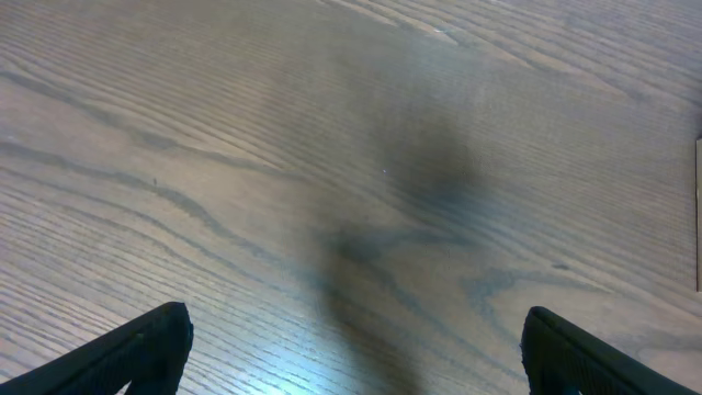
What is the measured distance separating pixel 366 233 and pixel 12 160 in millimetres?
303

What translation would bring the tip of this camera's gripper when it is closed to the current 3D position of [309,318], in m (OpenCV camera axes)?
(-0.031, 0.053, 0.161)

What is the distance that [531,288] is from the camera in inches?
10.35

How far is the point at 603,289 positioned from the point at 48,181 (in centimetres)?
44.6

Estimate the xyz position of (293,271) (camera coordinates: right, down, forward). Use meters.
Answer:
(-0.046, 0.055, 0.267)

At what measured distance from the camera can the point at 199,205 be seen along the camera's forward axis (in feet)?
0.93

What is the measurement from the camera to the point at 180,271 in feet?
0.88

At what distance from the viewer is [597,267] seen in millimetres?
268

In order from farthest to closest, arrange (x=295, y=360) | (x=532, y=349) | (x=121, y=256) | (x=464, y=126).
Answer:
(x=464, y=126) → (x=121, y=256) → (x=295, y=360) → (x=532, y=349)

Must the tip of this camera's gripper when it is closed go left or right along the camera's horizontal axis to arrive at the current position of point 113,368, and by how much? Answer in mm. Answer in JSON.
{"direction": "left", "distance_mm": 46}

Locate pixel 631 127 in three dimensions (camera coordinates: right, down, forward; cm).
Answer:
(24.1, -6.2, 30.7)

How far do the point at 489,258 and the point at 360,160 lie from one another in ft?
0.42

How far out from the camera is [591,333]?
252mm

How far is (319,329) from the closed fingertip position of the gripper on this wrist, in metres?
0.17

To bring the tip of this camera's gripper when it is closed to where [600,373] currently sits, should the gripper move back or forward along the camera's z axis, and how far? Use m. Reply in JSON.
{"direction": "back", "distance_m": 0.030}

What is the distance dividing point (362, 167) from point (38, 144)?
0.28m

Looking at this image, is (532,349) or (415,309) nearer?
(532,349)

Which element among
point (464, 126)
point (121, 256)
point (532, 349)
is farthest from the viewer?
point (464, 126)

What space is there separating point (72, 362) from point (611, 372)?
0.10m

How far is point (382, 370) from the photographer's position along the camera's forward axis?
0.24 m

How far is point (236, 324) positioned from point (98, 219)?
14.1cm

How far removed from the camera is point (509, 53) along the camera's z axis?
0.33 metres

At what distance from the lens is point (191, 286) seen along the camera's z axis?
263mm

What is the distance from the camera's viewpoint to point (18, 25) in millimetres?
345

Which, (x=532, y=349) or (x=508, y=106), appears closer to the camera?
(x=532, y=349)

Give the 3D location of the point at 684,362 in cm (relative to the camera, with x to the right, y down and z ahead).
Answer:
(22.9, 11.4, 24.6)
